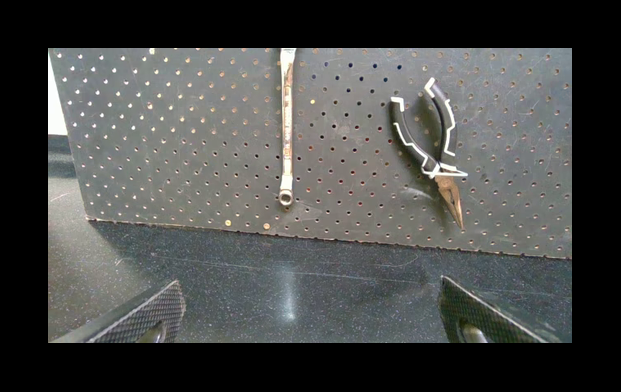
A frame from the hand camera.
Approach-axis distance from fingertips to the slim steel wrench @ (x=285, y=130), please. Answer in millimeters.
about 232 mm
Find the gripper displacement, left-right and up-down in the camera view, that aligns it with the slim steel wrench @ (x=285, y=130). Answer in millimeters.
36 mm left and 6 mm up
